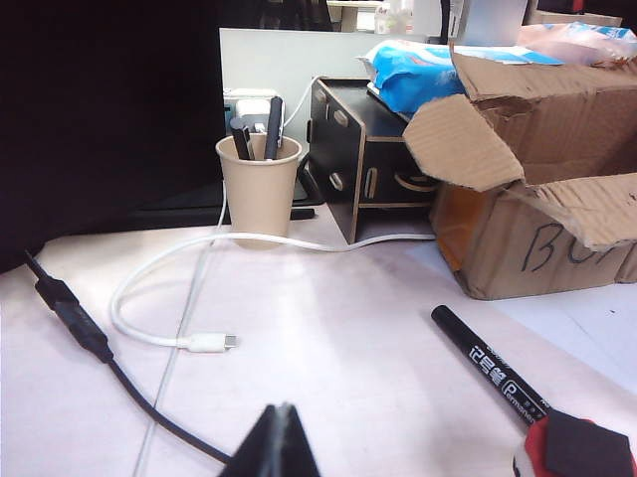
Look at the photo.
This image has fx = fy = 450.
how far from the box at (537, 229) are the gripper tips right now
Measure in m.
About 0.297 m straight-line.

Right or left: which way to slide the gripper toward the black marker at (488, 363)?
For the black marker at (488, 363), it's right.

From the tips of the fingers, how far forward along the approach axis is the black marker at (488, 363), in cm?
15.9 cm or so.

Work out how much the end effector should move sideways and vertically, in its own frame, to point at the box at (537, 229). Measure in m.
Move 0.164 m right and 0.077 m down.

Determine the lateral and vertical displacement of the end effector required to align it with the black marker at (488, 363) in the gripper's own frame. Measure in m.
Go 0.114 m right and 0.137 m down.

